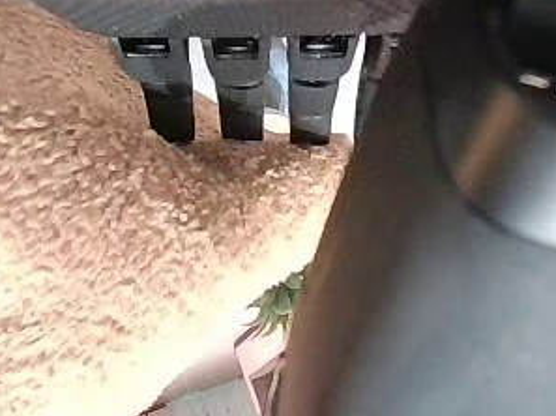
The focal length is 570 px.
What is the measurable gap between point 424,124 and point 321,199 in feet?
0.252

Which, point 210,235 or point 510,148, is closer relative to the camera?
point 510,148

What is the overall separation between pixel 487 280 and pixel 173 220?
0.080 meters

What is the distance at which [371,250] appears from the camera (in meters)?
0.067

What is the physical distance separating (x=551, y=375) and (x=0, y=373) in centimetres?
11.2

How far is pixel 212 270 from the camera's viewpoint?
127mm

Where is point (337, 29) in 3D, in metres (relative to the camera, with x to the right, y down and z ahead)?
(0.008, -0.025, 0.080)

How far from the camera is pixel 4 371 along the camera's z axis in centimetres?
12.7

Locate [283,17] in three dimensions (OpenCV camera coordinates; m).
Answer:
(0.001, -0.026, 0.077)

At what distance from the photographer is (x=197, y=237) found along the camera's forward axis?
0.127 meters

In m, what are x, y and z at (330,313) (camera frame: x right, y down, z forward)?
(0.007, 0.014, 0.075)

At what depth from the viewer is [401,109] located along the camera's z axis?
62mm

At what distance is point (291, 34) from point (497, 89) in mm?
39

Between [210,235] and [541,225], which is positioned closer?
[541,225]

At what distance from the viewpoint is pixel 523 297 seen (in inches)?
2.50

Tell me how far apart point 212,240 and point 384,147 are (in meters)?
0.070

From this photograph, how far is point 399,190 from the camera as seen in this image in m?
0.063

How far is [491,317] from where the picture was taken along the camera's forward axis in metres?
0.066

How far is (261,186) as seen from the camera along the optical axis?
0.133 m

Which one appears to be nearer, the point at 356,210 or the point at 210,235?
the point at 356,210
